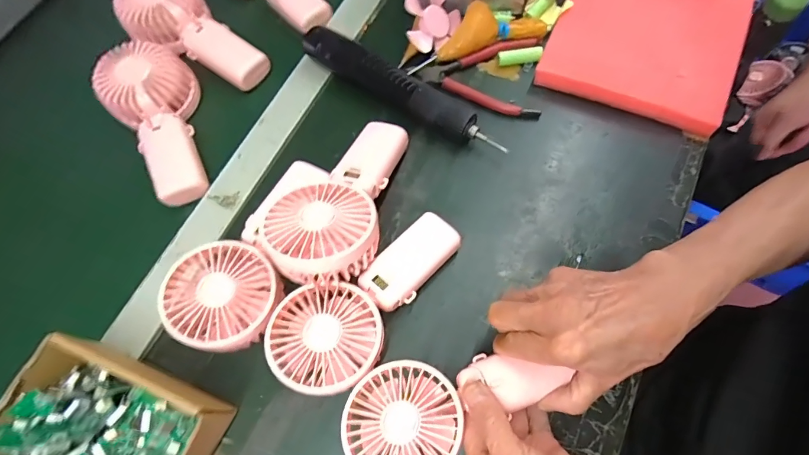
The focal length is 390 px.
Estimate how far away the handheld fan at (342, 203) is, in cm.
34.8
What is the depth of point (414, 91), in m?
0.396
